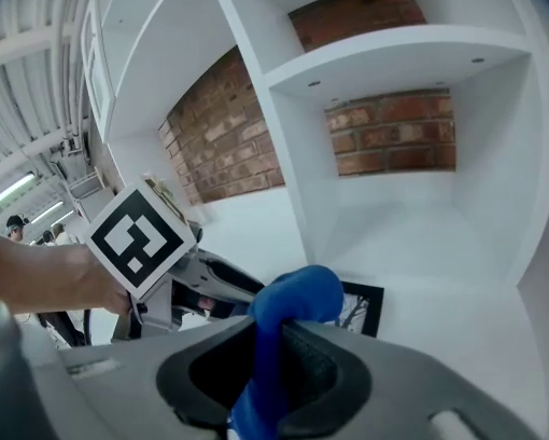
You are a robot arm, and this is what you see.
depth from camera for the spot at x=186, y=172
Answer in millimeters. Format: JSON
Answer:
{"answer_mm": 792}
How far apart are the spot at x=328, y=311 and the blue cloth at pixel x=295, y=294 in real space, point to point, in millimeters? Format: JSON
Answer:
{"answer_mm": 33}
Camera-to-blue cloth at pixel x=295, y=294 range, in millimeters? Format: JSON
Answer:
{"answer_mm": 104}
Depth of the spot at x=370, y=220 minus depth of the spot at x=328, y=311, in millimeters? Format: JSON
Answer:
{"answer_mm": 181}
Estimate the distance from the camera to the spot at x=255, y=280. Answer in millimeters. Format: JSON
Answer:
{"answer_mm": 213}
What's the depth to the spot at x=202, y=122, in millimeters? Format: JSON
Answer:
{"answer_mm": 579}
